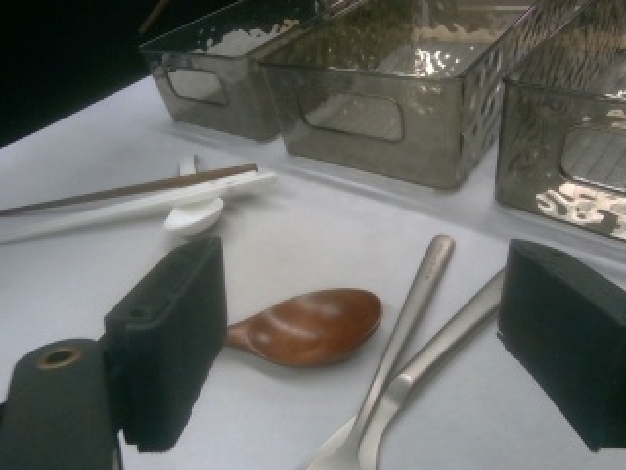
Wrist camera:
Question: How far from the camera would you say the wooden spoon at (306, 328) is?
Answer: About 196 millimeters

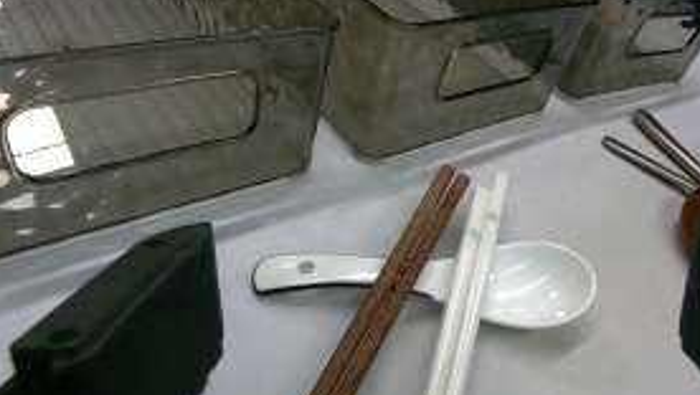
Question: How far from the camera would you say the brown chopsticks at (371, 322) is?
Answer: About 197 millimeters

